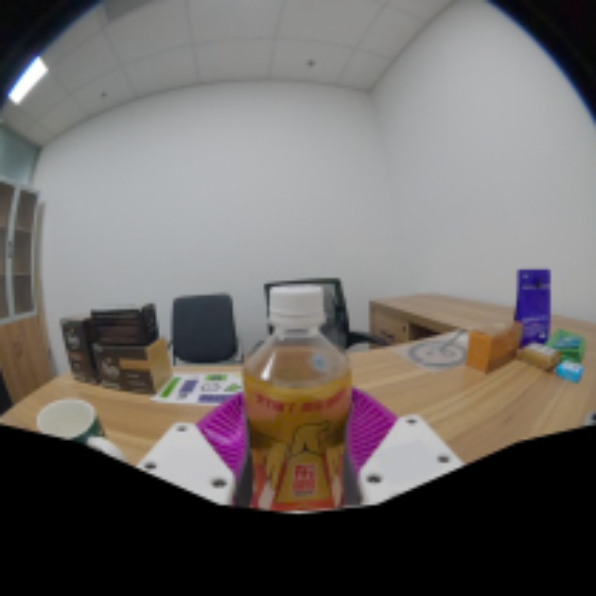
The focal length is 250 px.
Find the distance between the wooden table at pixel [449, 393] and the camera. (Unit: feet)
1.1
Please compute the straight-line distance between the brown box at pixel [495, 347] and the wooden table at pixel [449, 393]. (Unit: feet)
0.5
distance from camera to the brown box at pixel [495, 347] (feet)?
1.2
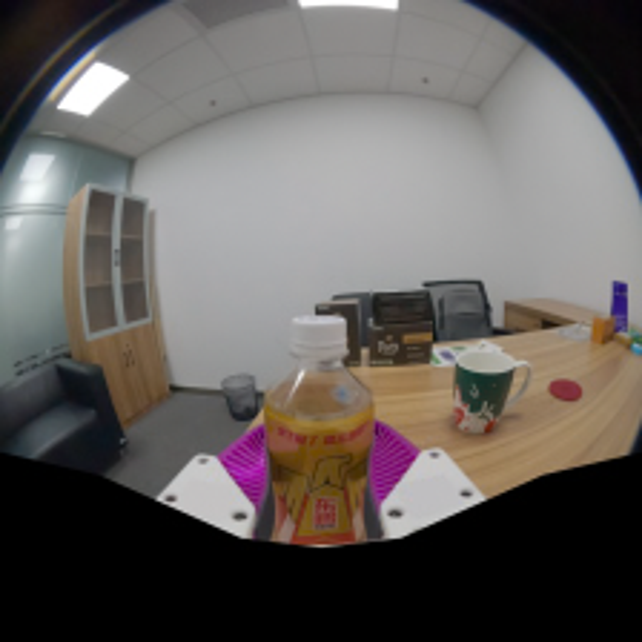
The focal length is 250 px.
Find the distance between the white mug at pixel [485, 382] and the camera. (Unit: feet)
0.8
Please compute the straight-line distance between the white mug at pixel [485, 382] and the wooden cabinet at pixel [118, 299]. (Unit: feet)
6.8
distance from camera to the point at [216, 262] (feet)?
5.8
